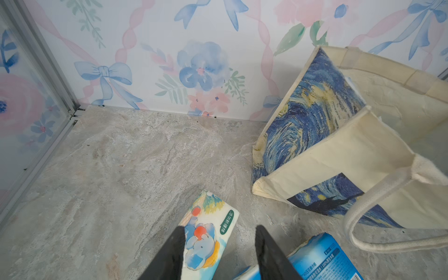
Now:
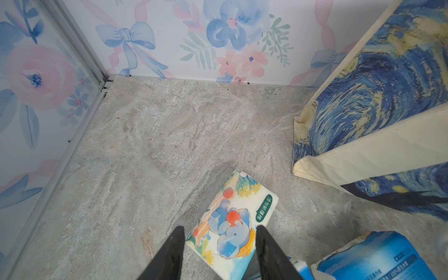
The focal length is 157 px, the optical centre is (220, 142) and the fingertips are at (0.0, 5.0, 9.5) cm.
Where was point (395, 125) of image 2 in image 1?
[308, 150]
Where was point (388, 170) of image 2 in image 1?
[312, 183]
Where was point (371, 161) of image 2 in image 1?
[301, 177]
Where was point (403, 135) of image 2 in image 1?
[314, 157]
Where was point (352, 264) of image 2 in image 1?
[296, 261]
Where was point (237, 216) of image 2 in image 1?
[204, 230]
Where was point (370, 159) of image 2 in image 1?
[300, 175]
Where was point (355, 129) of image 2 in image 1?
[290, 154]
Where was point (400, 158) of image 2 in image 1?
[315, 173]
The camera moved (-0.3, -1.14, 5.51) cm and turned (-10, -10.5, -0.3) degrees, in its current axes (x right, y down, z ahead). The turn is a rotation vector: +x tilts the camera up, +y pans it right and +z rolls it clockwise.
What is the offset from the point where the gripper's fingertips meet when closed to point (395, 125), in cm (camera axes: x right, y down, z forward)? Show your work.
In image 1: (308, 150)
Lens distortion: small
Corrected for the turn = (308, 150) rotated by (10, 10.5, 0.3) degrees = (352, 122)
Parallax in x = 352 - 395 = -43 px
Pixels from centre = 352 - 220 = 132 px
Depth = (focal length · move right - pixels from centre · move ahead) / parallax = (157 · (-0.3) - 132 · 5.51) / (-43) = (-47.1 - 727.32) / (-43) = -774.42 / (-43) = 18.0 cm
Right of the camera ≈ 20.2 cm
Down from the camera ≈ -1.8 cm
From the fingertips = (right, down, depth) - fingertips = (20.2, -1.8, 18.0) - (0.0, 5.0, 9.5) = (20.2, -6.8, 8.5) cm
Between the fingers? no
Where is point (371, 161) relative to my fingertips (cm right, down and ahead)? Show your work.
In image 1: (301, 177)
Lens distortion: small
Corrected for the turn = (301, 177) rotated by (10, 10.5, 0.3) degrees = (339, 152)
Parallax in x = 339 - 371 = -32 px
Pixels from centre = 339 - 220 = 119 px
Depth = (focal length · move right - pixels from centre · move ahead) / parallax = (157 · (-0.3) - 119 · 5.51) / (-32) = (-47.1 - 655.69) / (-32) = -702.79 / (-32) = 22.0 cm
Right of the camera ≈ 21.2 cm
Down from the camera ≈ 2.5 cm
From the fingertips = (right, down, depth) - fingertips = (21.2, 2.5, 22.0) - (0.0, 5.0, 9.5) = (21.2, -2.5, 12.5) cm
Between the fingers? no
